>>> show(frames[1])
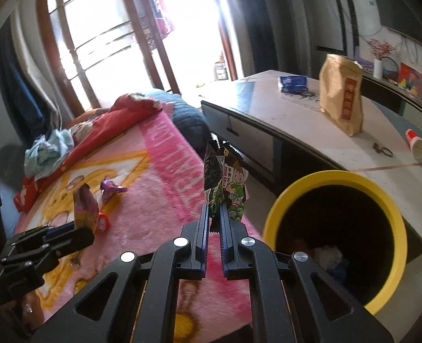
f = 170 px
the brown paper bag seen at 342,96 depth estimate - 14.6 inches
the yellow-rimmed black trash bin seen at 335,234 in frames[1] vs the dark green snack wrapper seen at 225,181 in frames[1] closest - the dark green snack wrapper
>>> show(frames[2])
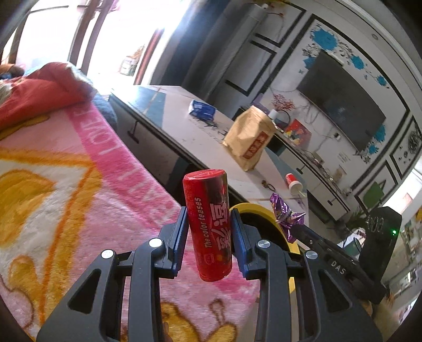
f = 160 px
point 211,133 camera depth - 32.9 inches
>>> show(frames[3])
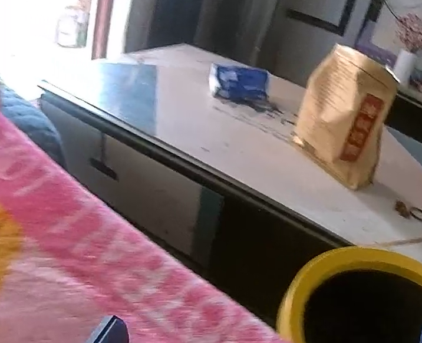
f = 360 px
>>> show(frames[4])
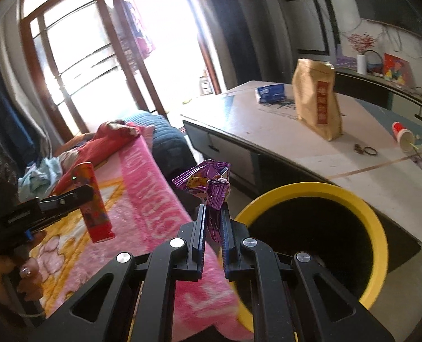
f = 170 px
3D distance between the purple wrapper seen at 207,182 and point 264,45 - 84.2 inches
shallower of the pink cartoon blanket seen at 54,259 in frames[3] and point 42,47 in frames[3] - the pink cartoon blanket seen at 54,259 in frames[3]
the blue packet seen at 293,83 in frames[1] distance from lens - 28.0 inches
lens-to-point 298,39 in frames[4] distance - 56.2 inches
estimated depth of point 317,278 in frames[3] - 14.2 inches
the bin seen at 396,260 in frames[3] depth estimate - 15.6 inches
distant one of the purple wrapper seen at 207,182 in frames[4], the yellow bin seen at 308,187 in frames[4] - the yellow bin
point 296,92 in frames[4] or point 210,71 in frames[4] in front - point 296,92 in frames[4]
